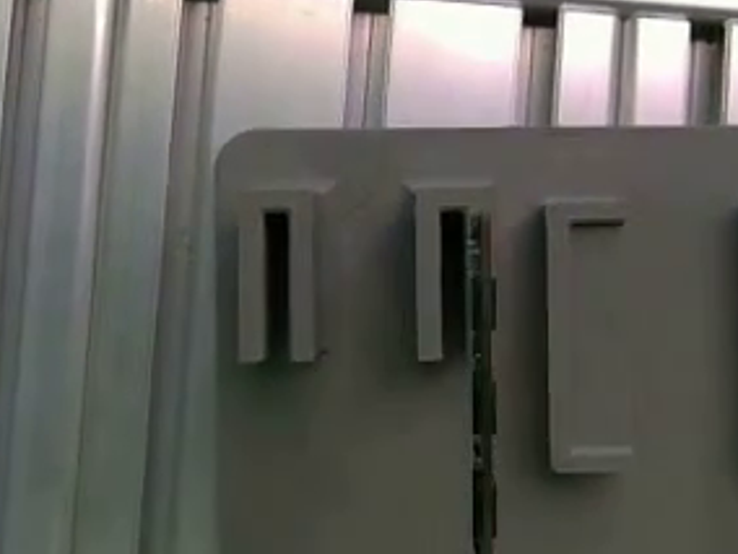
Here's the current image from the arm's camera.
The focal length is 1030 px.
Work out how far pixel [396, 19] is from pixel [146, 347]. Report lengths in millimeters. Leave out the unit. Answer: 95
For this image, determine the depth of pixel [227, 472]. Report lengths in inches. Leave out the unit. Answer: 9.3
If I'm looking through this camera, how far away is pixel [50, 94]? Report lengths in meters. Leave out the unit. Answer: 0.239
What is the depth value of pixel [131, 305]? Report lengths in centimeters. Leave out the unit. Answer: 24.0
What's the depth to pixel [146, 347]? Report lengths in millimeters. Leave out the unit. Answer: 241
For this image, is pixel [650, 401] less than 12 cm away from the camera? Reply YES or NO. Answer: NO.
